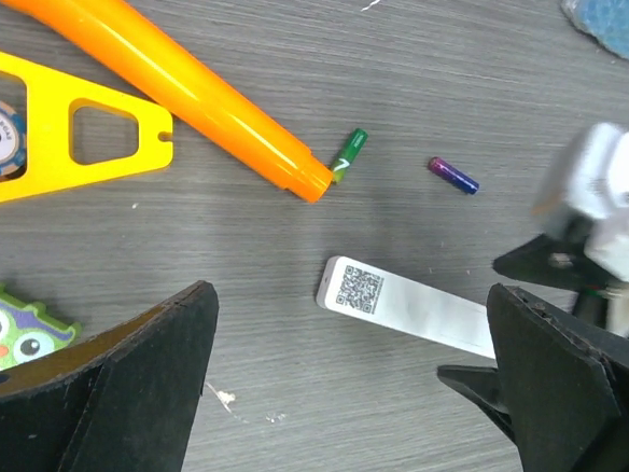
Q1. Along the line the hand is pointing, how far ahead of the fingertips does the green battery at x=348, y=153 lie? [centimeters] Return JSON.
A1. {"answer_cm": 16.6}

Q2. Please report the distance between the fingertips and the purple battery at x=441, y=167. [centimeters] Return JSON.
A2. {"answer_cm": 22.0}

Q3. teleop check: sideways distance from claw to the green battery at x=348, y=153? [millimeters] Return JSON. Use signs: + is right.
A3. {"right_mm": -11}

